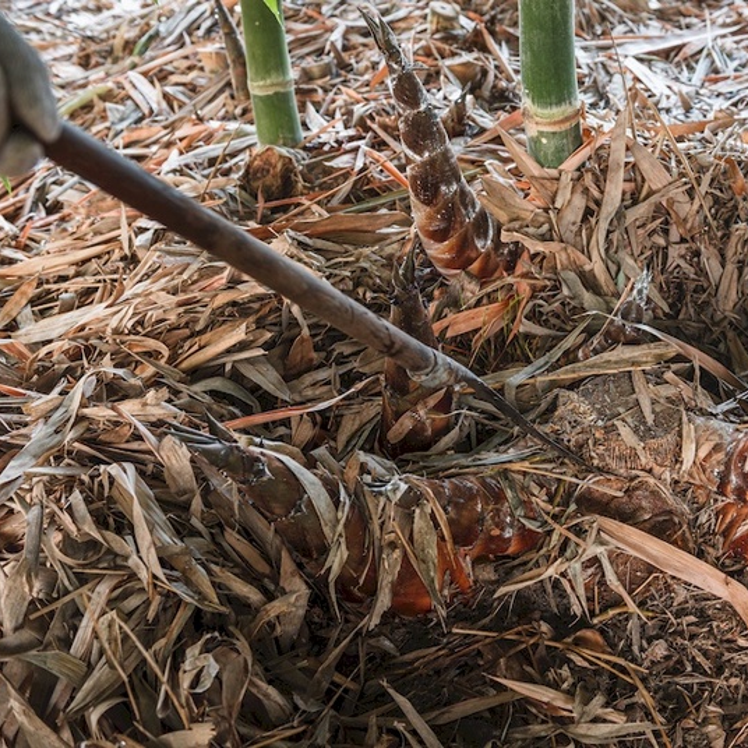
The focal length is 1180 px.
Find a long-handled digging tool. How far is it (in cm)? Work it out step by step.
Pixel: (270, 265)
Edge pixels: (56, 140), (575, 458)
Size in the image = √((575 − 56)² + (458 − 140)²) = 609 px
Real size ≈ 50.0 cm
Distance = focal length × real size ÷ size in the image = 1180 × 50.0 ÷ 609 = 96.9 cm
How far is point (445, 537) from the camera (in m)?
1.361
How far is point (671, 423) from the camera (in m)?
1.447
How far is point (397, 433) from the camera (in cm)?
145.7
